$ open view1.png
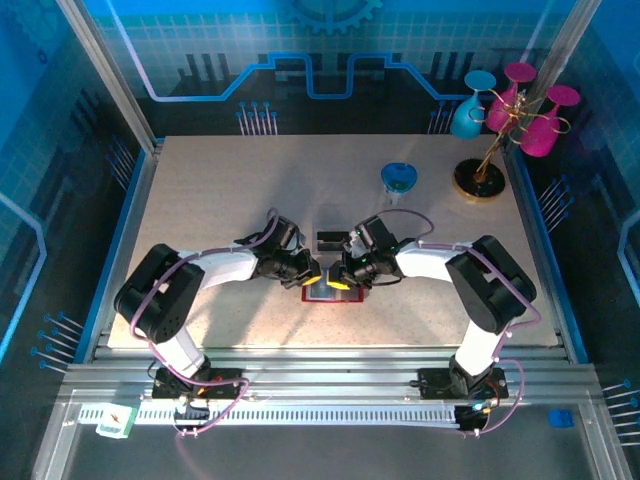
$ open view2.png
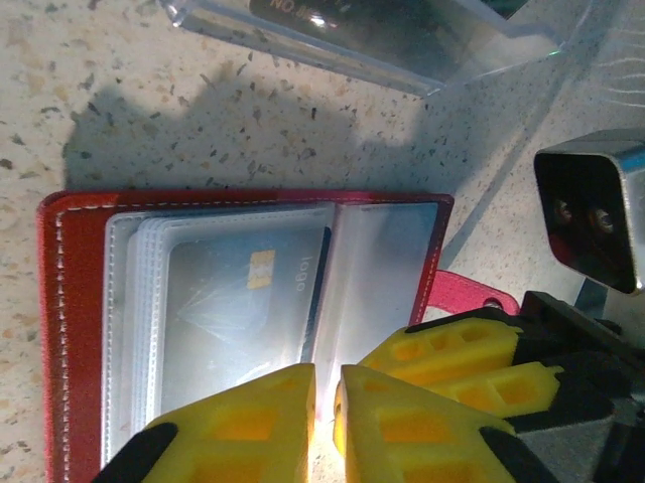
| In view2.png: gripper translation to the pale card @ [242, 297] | Left by 2 cm, up by 1 cm and forward by 2 cm |
